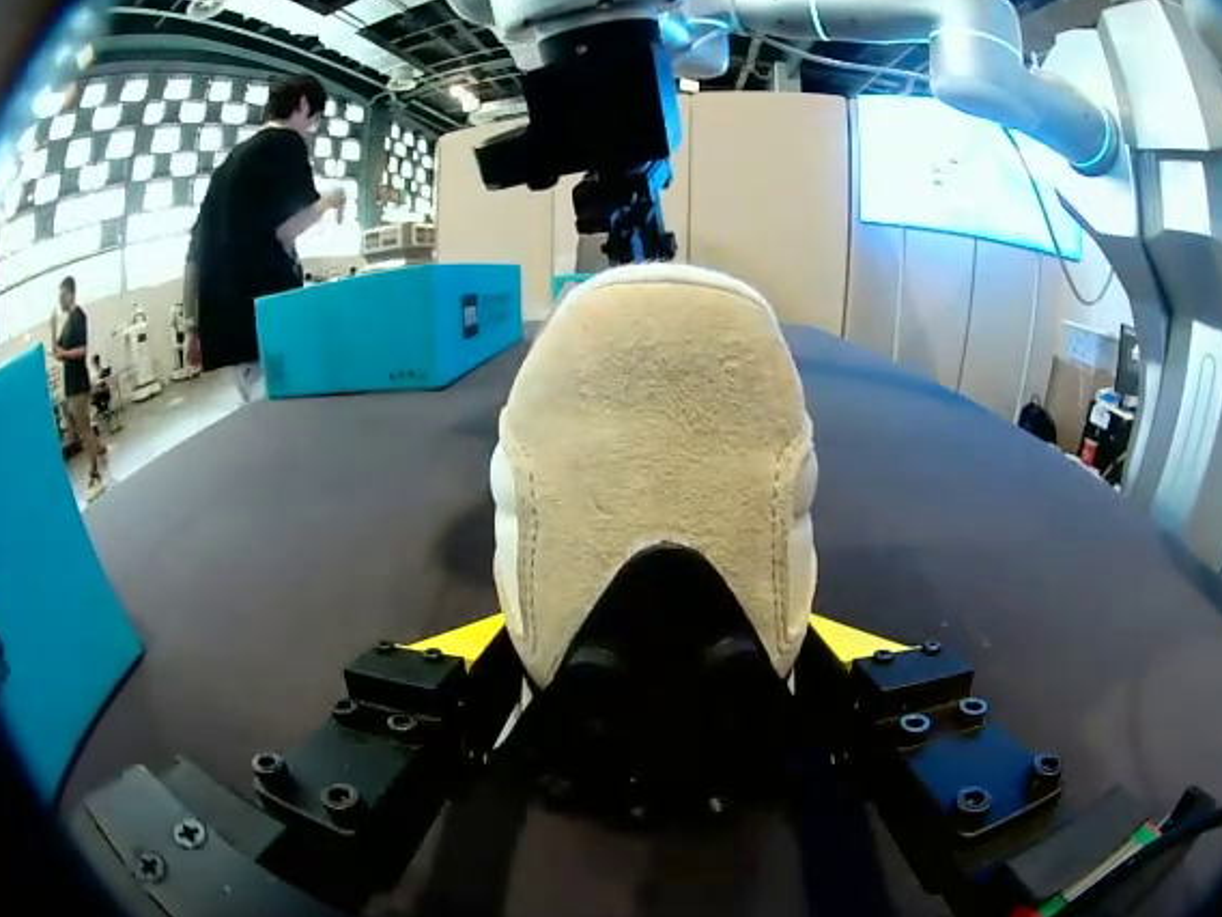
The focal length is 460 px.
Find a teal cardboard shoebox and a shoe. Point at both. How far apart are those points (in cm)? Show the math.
Teal cardboard shoebox: pixel (414, 328), depth ≈ 43.2 cm
Shoe: pixel (652, 427), depth ≈ 7.9 cm
Offset in the image plane ≈ 29.6 cm
Depth offset = 43.2 - 7.9 = 35.3 cm
Total distance = √(offset in the image plane² + depth offset²) = √(29.6² + 35.3²) = 46.1 cm
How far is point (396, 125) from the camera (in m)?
4.644
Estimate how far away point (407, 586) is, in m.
0.168
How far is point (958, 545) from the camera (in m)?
0.200
